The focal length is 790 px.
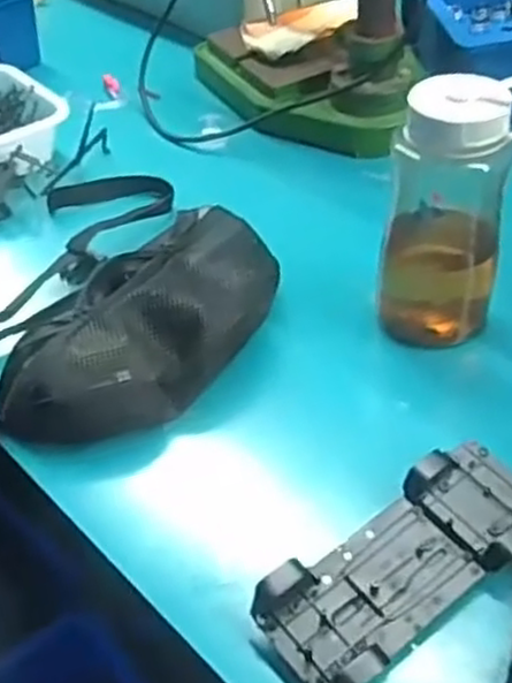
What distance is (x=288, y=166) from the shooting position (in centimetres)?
88.4

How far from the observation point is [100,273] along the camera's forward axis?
0.628m

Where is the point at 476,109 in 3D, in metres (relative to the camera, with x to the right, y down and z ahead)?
(0.145, -0.153, 0.527)

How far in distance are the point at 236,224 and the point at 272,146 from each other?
0.217 meters

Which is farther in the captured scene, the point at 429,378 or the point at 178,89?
the point at 178,89

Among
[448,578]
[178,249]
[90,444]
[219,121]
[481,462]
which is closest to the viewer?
[448,578]

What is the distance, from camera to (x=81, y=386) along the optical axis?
568 millimetres

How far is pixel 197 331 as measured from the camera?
0.592 metres

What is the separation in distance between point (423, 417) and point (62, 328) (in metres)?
0.317

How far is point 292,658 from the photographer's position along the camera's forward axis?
453mm

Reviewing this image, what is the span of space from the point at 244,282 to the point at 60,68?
588mm

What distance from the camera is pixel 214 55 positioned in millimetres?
979

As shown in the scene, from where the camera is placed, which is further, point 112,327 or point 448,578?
point 112,327

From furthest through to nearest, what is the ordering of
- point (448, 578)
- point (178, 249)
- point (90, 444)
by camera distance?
point (178, 249) → point (90, 444) → point (448, 578)

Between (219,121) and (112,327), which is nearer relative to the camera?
(112,327)

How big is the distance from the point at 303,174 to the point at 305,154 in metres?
0.023

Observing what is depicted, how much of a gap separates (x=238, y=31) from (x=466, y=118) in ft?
1.648

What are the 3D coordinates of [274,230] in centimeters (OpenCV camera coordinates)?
(2.0, -12.3, 88.2)

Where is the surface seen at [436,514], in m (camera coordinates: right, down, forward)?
(0.115, 0.110, 0.513)

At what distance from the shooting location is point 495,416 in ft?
2.171

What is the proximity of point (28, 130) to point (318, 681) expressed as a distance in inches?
25.19

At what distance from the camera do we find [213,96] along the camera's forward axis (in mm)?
976

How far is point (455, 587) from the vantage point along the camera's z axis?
19.12 inches
